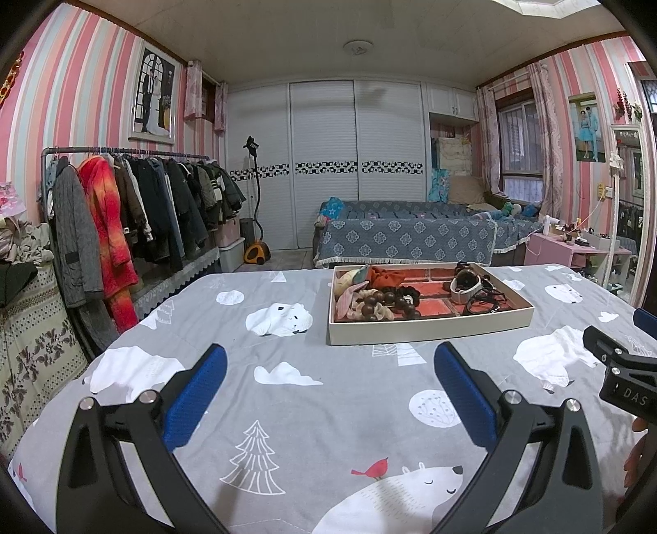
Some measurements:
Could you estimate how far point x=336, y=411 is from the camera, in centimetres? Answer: 22.6 cm
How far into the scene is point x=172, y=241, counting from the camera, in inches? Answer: 59.3 in
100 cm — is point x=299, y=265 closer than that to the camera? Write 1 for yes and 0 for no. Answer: 0
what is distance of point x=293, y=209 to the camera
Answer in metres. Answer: 3.591 m
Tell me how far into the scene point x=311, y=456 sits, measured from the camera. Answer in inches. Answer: 6.8 in
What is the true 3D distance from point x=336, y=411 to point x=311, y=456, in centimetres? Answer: 6.0 cm
